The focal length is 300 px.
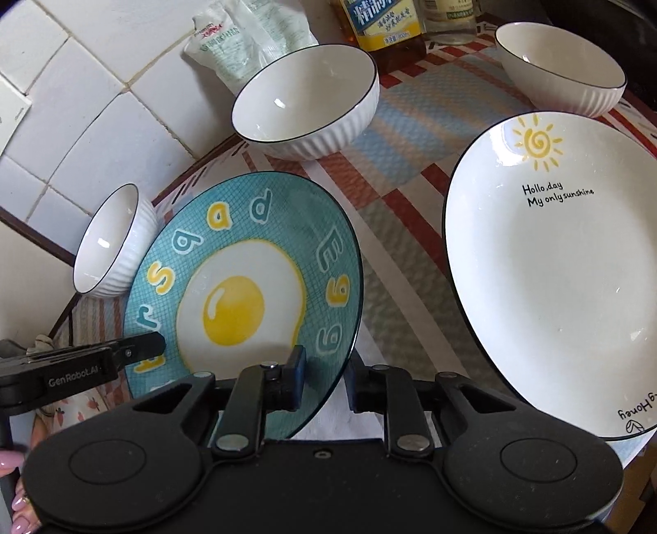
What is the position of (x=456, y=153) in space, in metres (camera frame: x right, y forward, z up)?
(0.097, 0.192, 0.096)

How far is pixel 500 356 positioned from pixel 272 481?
109 millimetres

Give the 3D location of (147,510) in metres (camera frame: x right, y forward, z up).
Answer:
(-0.028, 0.034, -0.036)

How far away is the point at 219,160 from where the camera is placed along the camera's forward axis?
0.960 feet

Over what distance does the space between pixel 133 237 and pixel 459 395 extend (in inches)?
9.78

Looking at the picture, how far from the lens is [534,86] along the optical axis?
0.477ft

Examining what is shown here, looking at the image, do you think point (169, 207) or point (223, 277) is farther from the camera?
point (169, 207)

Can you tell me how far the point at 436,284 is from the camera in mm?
167

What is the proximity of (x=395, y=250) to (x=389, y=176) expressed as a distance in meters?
0.060

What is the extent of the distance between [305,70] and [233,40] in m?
0.082

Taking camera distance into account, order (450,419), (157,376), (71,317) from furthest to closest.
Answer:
(71,317), (157,376), (450,419)

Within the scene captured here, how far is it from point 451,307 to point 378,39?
0.252 metres

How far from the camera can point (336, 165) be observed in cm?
22.8

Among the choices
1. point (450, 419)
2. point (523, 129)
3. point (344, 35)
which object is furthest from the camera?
point (344, 35)

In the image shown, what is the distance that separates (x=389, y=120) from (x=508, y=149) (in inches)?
4.26

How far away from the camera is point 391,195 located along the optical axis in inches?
7.87

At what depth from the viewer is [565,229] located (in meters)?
0.140

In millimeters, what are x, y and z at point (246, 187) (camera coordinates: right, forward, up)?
(-56, 213, 73)

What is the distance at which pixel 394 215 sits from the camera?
0.193 m

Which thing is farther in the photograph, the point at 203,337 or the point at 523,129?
the point at 203,337

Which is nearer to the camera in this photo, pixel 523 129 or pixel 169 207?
pixel 523 129

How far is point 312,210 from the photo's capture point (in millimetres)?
175

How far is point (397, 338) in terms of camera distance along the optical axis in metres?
0.165
